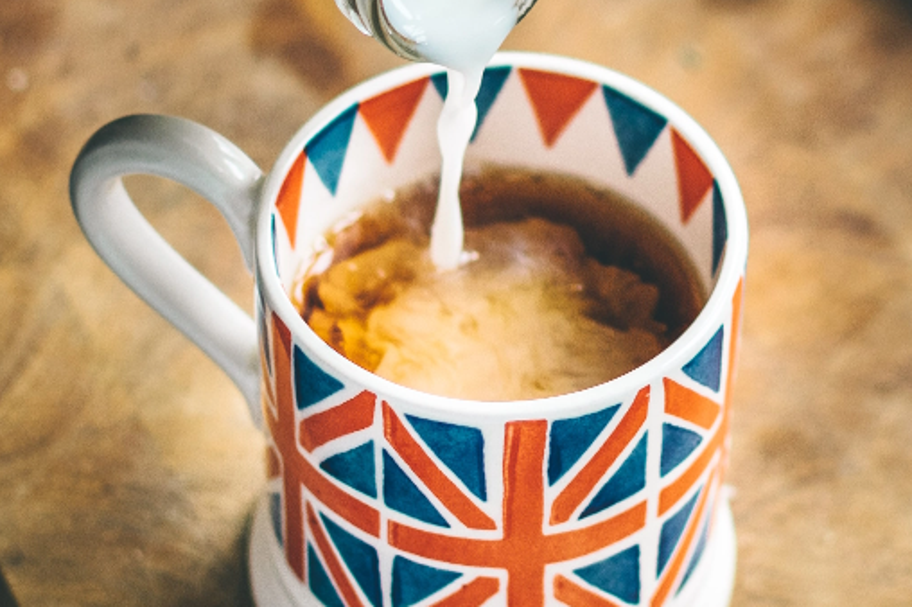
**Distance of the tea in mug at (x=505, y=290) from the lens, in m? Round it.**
Roughly 0.37 metres from the viewpoint.

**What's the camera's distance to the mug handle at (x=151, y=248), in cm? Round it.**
The camera is 34 centimetres from the mug handle at (x=151, y=248).

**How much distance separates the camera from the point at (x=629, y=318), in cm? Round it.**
I'd say 37 centimetres.

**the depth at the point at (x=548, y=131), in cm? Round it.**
The point at (x=548, y=131) sits about 37 centimetres away.

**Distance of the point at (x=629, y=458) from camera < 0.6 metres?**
yes

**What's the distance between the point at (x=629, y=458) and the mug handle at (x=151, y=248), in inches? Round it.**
Around 4 inches.

